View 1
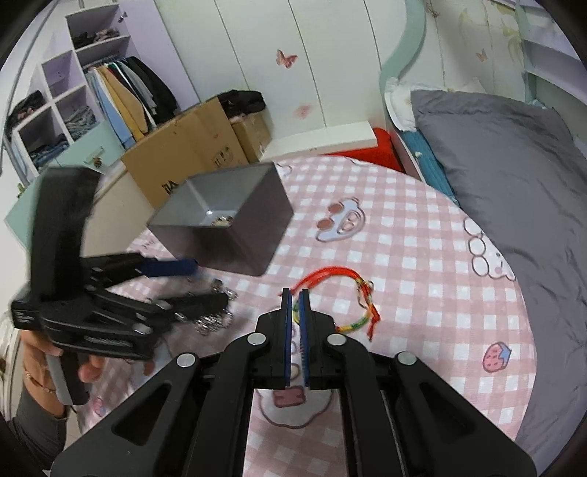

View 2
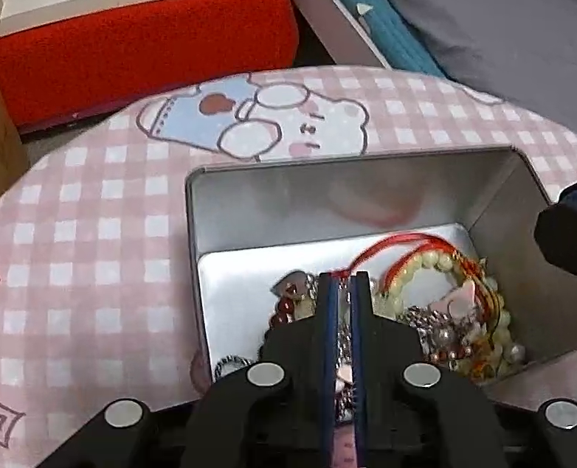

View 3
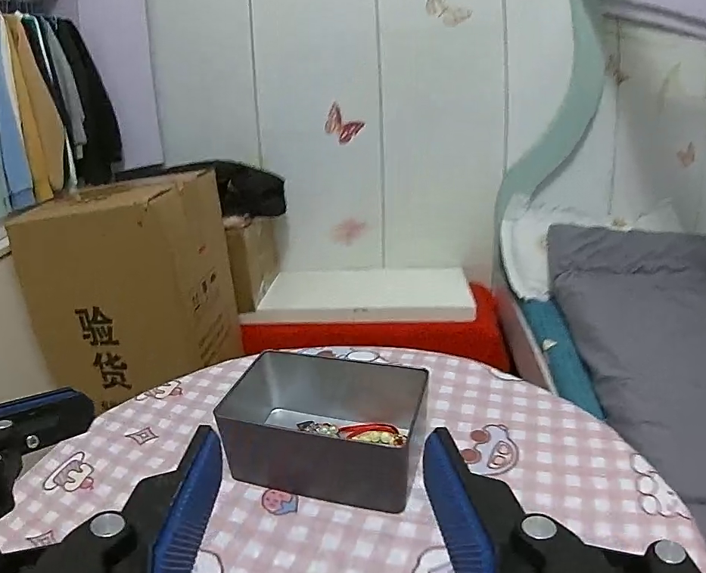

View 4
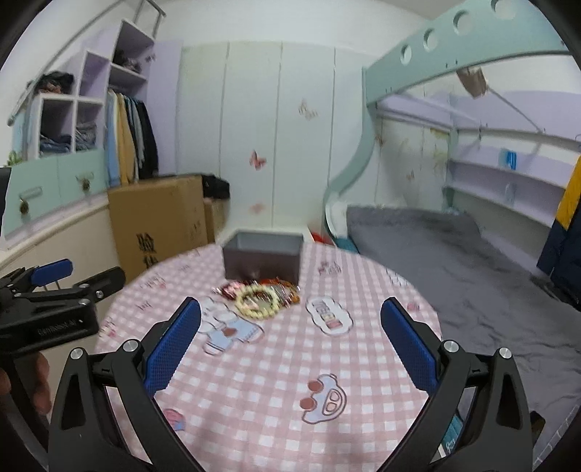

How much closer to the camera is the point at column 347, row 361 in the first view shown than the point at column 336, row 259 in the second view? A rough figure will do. 152 mm
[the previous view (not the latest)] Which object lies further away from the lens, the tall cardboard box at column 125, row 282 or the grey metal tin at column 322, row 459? the tall cardboard box
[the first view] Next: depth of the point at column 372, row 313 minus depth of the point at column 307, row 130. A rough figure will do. -1162 mm
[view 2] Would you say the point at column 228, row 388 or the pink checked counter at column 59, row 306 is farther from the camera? the pink checked counter at column 59, row 306
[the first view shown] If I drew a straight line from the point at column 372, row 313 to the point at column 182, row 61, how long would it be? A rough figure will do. 1641 mm
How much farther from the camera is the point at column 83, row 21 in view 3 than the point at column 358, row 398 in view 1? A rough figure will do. 1151 mm
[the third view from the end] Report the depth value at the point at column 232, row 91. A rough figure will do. 269 mm
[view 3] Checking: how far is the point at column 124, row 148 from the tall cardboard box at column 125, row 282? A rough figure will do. 740 mm
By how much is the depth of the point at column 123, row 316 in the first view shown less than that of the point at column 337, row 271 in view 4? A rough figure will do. 365 mm
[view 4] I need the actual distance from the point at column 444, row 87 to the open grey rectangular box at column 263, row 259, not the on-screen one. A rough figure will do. 2200 mm
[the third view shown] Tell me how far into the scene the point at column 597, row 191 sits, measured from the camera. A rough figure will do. 1410 mm
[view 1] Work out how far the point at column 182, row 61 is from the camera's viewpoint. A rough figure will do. 982 mm
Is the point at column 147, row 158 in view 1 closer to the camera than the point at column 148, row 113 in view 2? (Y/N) N
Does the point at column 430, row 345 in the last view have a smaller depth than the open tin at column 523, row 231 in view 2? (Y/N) Y
